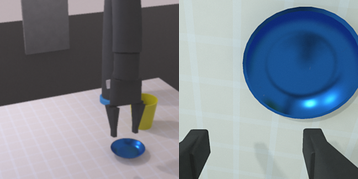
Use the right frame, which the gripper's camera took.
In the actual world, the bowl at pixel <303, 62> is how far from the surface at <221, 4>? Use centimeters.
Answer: 8.4
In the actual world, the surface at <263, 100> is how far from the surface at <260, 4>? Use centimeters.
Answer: 8.2
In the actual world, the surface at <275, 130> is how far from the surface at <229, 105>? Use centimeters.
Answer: 5.7
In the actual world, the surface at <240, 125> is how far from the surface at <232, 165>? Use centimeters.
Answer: 6.6
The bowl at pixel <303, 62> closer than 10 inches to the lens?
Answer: Yep.
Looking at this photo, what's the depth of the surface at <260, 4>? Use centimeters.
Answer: 16.4
